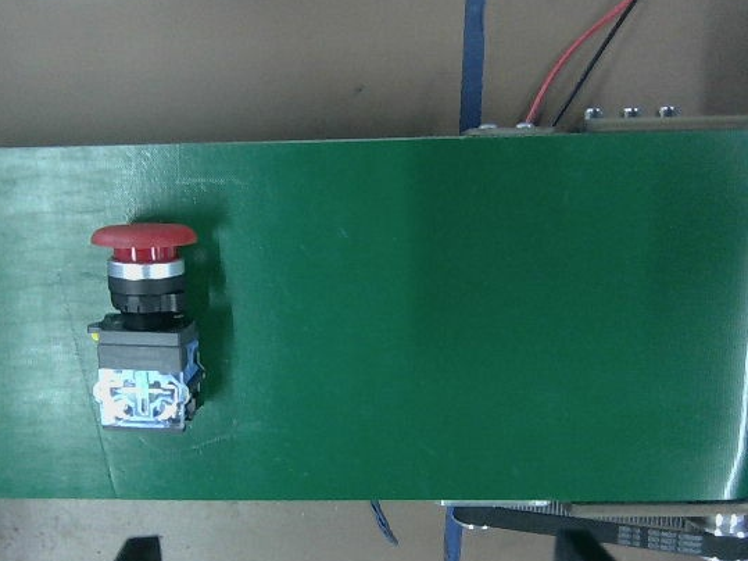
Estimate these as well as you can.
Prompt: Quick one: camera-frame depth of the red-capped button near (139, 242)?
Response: Depth: 9.8 in.

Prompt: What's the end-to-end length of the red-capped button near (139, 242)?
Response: Estimated 1.6 in.

